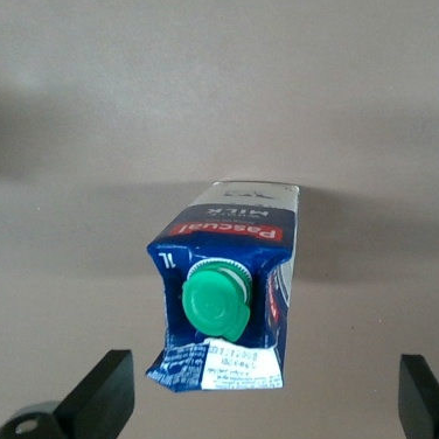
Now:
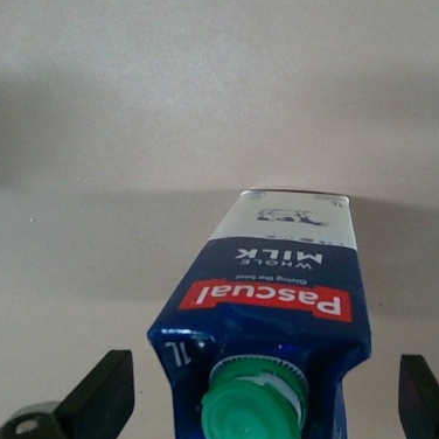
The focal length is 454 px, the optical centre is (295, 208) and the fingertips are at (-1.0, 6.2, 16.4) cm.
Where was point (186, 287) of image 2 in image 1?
[172, 226]
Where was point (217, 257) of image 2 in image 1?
[193, 213]
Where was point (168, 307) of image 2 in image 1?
[161, 235]
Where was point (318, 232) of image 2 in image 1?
[268, 202]
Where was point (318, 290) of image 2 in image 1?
[261, 226]
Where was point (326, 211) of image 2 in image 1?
[277, 192]
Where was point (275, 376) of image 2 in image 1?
[229, 271]
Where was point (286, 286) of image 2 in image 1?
[240, 224]
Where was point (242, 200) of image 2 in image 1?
[213, 187]
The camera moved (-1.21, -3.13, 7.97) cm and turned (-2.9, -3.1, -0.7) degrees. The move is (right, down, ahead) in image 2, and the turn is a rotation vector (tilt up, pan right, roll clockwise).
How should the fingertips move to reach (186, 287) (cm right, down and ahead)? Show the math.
In image 1: (172, 226)
Lens distortion: small
Corrected for the turn = (172, 226) rotated by (2.9, 3.1, 0.7) degrees = (198, 202)
Disparity in y = 202 - 287 = -85 px
Pixels from centre = 202 - 208 = -6 px
Depth = (focal length * move down - pixels from centre * move ahead) / disparity = (454 * (-3.13) - (-6) * 7.97) / (-85) = (-1421.02 - (-47.82)) / (-85) = -1373.2 / (-85) = 16.2 cm
Right of the camera = (x - centre x) * depth / focal length = (186 - 295) * 16.2 / 454 = -3.9 cm
Down from the camera = (y - centre y) * depth / focal length = (287 - 208) * 16.2 / 454 = 2.8 cm
From the fingertips = (right, down, depth) - fingertips = (-3.9, 2.8, 16.2) - (-1.0, 6.2, 16.4) = (-2.9, -3.4, -0.2) cm
Between the fingers? no
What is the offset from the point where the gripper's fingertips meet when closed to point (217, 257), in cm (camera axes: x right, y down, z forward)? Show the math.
In image 1: (193, 213)
Lens distortion: small
Corrected for the turn = (193, 213) rotated by (2.9, 3.1, 0.7) degrees = (219, 189)
Disparity in y = 189 - 257 = -68 px
Pixels from centre = 189 - 208 = -19 px
Depth = (focal length * move down - pixels from centre * move ahead) / disparity = (454 * (-3.13) - (-19) * 7.97) / (-68) = (-1421.02 - (-151.43)) / (-68) = -1269.59 / (-68) = 18.7 cm
Right of the camera = (x - centre x) * depth / focal length = (217 - 295) * 18.7 / 454 = -3.2 cm
Down from the camera = (y - centre y) * depth / focal length = (257 - 208) * 18.7 / 454 = 2.0 cm
From the fingertips = (right, down, depth) - fingertips = (-3.2, 2.0, 18.7) - (-1.0, 6.2, 16.4) = (-2.2, -4.2, 2.3) cm
Between the fingers? no
